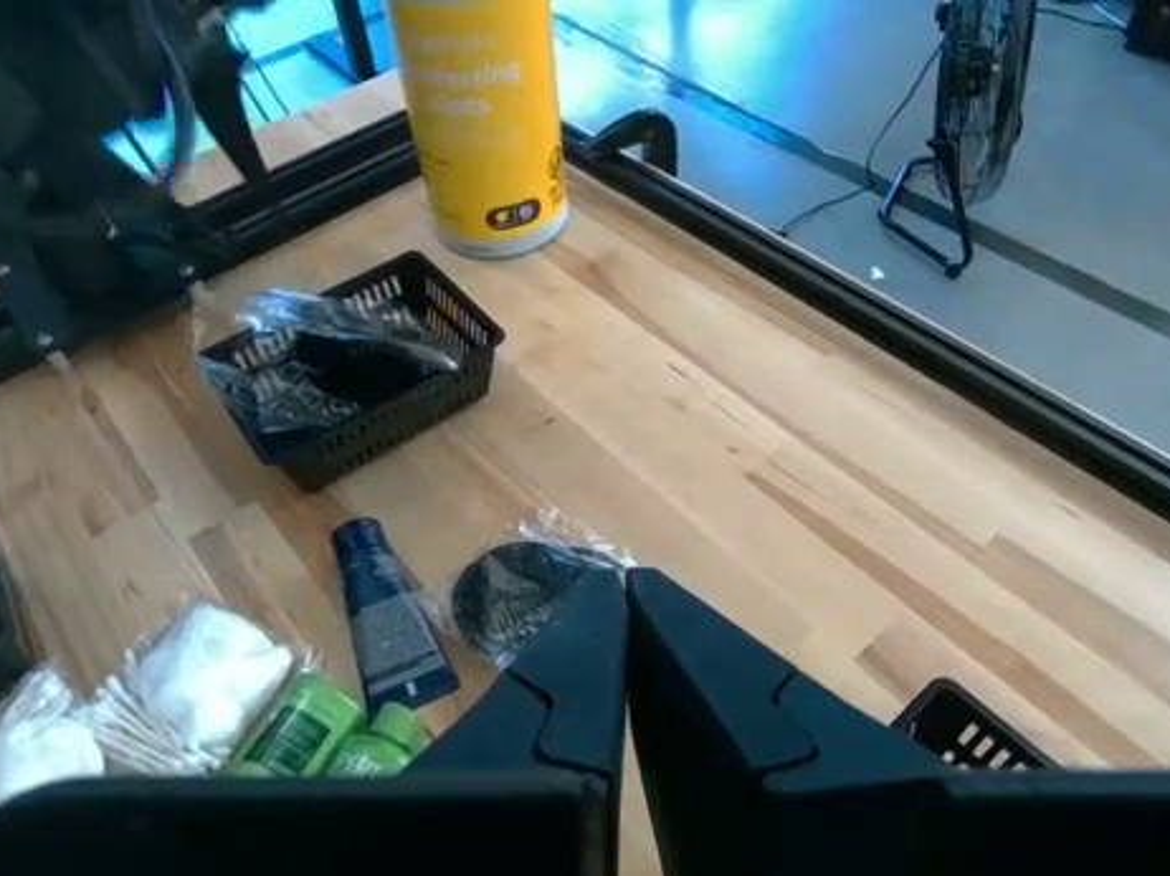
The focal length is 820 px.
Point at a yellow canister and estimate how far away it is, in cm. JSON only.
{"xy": [474, 41], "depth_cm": 49.5}
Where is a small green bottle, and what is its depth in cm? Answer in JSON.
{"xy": [378, 750], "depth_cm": 36.2}
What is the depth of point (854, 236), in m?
2.01
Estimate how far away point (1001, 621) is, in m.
0.40
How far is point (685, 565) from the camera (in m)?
0.44
